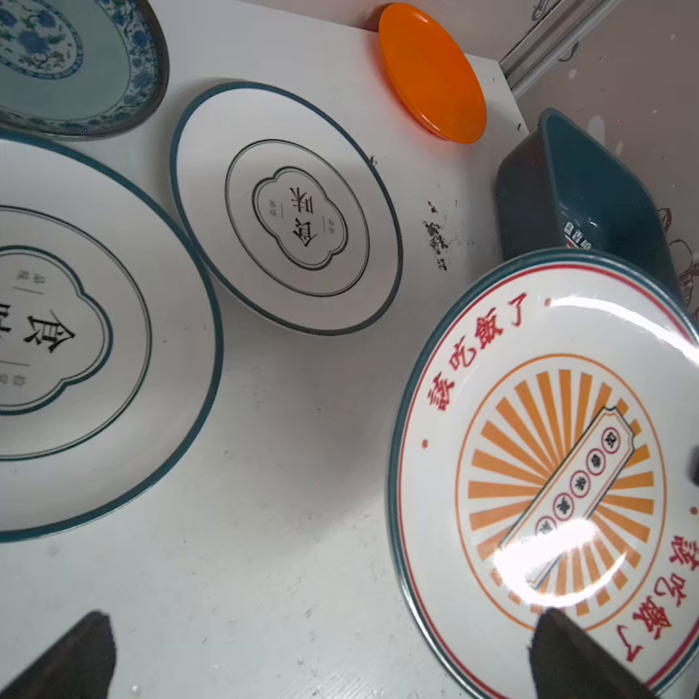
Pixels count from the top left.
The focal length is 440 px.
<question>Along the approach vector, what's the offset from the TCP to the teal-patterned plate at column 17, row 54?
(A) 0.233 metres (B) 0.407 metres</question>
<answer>A</answer>
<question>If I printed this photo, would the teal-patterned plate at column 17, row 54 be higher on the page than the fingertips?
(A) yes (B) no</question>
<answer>A</answer>
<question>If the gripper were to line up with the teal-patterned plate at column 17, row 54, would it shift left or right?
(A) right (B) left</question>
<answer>B</answer>
